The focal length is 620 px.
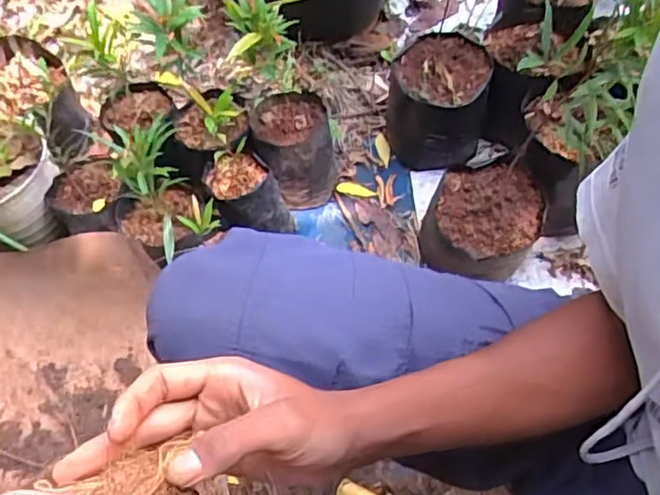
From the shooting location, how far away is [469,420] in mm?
381

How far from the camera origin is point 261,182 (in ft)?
2.73

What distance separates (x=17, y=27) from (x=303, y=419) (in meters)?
1.22

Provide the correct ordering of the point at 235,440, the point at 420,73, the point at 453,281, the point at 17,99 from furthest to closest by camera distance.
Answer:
1. the point at 17,99
2. the point at 420,73
3. the point at 453,281
4. the point at 235,440

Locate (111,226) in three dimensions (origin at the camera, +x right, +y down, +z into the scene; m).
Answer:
(-0.292, -0.028, 0.824)

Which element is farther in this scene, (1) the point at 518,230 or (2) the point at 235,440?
(1) the point at 518,230

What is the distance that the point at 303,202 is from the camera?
94.1 cm

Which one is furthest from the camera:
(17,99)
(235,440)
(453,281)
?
(17,99)

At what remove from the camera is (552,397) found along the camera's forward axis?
1.282 ft

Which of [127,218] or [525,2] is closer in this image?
[127,218]

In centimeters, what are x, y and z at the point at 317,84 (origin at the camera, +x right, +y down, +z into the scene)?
(-2.0, -27.7, 104.6)

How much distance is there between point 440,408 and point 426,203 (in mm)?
605

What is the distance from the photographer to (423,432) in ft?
1.23

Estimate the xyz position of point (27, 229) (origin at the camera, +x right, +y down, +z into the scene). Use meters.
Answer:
(-0.409, -0.024, 0.832)

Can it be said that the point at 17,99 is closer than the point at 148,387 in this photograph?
No

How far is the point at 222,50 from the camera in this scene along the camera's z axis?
1171 mm

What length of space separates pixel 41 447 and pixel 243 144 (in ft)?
1.57

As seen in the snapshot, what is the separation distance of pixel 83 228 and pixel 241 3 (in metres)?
0.35

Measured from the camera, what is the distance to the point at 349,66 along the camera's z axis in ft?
3.55

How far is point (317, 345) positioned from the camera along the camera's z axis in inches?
15.56

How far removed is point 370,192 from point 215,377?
66.3 cm

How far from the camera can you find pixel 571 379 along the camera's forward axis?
1.300 feet

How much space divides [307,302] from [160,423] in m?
0.12
